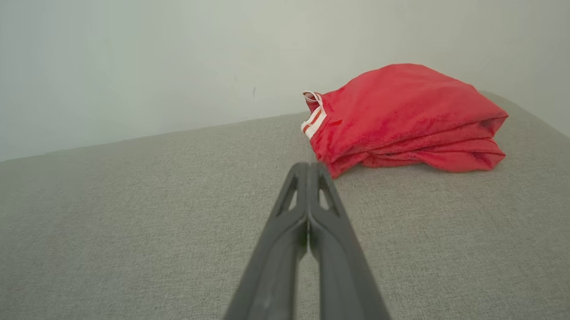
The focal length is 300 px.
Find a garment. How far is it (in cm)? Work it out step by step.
Location: (405, 119)
Opposite edges: (303, 123), (508, 114)
Apparent size = √((508 - 303)² + (123 - 114)²) = 205 px
True size ≈ 21.0 cm
Distance = focal length · true size / apparent size = 300 · 21.0 / 205 = 30.7 cm
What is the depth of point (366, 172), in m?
0.316
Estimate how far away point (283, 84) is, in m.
0.630
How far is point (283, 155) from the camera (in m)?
0.364
